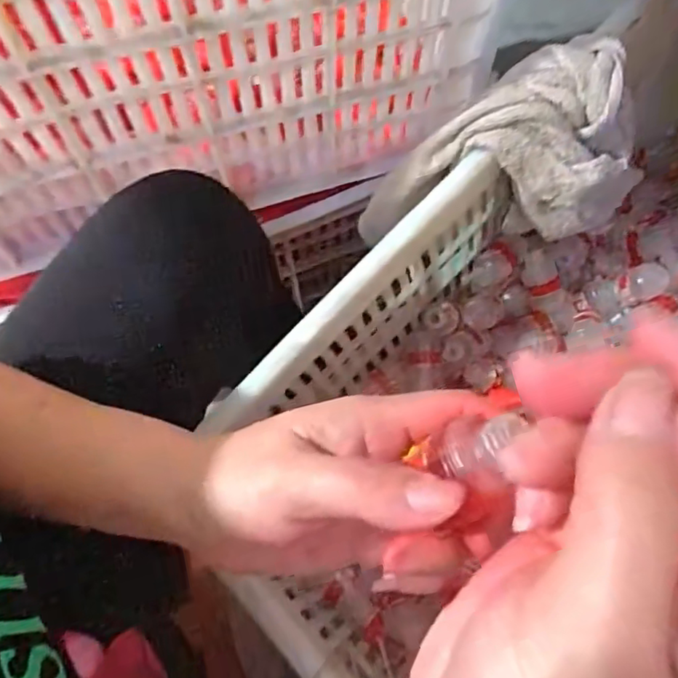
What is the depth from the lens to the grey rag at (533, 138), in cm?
43.5
